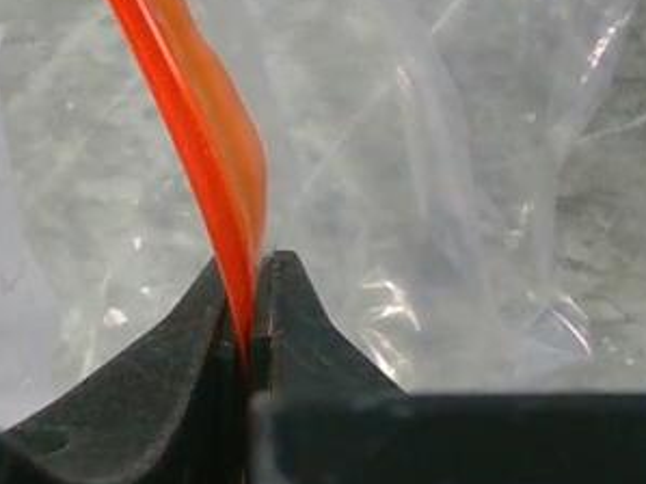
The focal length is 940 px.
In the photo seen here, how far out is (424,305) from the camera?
0.35m

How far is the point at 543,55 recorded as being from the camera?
13.81 inches

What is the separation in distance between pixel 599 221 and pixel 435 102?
0.07 m

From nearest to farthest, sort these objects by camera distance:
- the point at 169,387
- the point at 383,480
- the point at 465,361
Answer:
the point at 383,480 < the point at 169,387 < the point at 465,361

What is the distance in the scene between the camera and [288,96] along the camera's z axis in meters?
0.35

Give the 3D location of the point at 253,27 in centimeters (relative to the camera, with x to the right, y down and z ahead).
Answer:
(-2.7, -8.2, 35.1)

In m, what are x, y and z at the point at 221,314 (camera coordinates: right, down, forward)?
(-0.013, 0.009, 0.119)

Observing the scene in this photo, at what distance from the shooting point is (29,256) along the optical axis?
35.0 cm

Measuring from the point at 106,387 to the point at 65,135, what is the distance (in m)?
0.27

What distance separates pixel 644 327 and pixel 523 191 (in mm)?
66

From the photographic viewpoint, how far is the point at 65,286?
35.0 centimetres

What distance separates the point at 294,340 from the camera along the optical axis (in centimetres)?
10.6

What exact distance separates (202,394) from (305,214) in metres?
0.26

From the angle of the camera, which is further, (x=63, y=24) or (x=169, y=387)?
(x=63, y=24)

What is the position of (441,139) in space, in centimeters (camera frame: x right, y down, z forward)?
(4.4, -3.9, 35.1)

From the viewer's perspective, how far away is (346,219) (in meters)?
0.35

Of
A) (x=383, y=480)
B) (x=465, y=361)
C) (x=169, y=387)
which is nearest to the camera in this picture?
(x=383, y=480)

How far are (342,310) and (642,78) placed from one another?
0.14m

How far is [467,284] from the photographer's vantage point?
0.35m

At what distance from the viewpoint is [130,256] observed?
350 millimetres

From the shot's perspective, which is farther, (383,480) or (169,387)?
(169,387)
